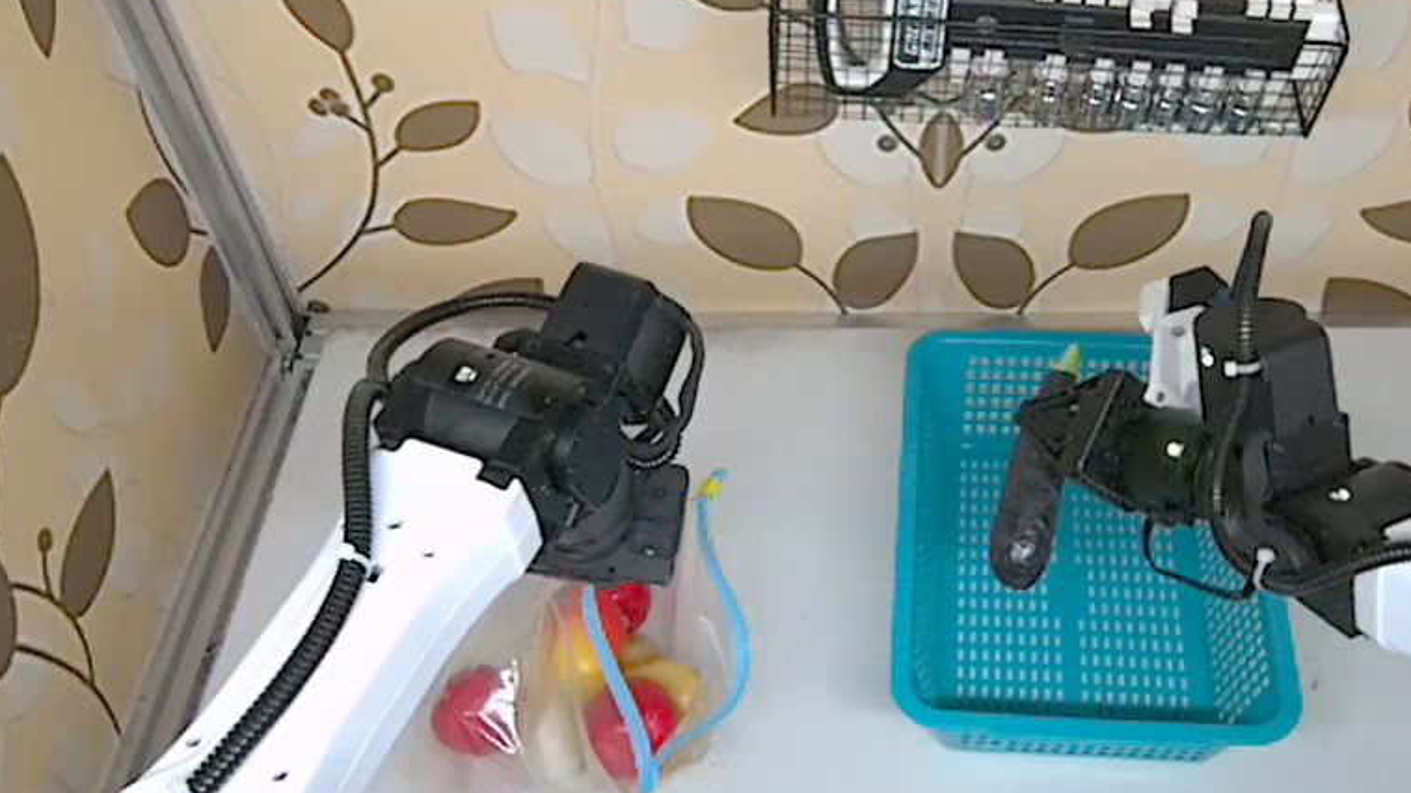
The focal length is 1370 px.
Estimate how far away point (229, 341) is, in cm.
118.4
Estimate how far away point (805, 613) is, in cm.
103.5
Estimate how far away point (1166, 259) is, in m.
1.211
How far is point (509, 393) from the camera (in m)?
0.544
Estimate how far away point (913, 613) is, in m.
0.912
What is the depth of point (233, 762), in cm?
45.1
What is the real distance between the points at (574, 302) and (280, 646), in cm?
21.1
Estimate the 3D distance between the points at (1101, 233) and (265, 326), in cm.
75.0
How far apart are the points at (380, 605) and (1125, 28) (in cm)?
57.6
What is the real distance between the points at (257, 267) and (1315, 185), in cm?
91.1
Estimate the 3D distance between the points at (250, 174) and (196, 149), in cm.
4.8
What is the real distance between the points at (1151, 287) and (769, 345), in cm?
46.1
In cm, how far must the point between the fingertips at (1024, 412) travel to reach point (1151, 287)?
11.4
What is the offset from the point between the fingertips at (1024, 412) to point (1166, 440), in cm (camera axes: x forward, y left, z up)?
-11.9, -6.3, -2.0
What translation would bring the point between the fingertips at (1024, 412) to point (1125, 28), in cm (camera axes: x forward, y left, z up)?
-4.5, -5.6, 23.2
